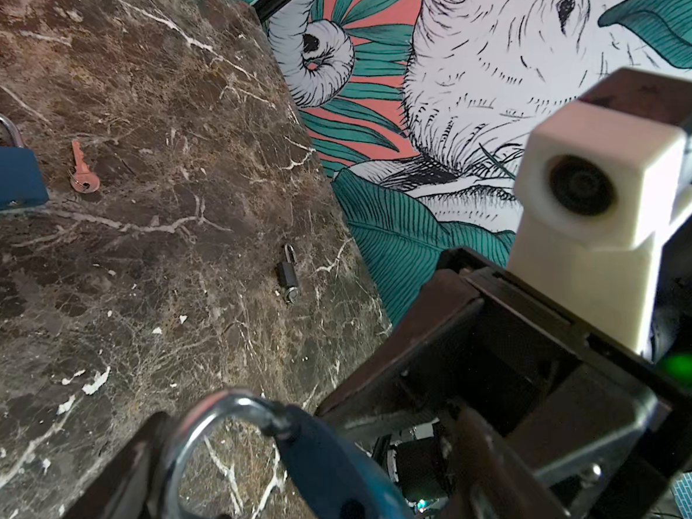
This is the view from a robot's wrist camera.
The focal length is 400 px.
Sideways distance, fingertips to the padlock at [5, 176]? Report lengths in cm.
left 19.0 cm
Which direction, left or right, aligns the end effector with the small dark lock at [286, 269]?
left
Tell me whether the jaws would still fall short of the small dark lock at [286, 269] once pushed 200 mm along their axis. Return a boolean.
true
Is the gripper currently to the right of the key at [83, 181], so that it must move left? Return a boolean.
true
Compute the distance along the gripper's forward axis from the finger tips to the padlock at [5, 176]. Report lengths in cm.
approx. 16.9 cm
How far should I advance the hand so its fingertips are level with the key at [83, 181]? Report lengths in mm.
approx. 217 mm
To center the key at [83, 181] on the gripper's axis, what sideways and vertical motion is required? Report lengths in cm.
left 17.3 cm; down 3.1 cm
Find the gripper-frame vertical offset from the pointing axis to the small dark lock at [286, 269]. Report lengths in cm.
down 19.6 cm
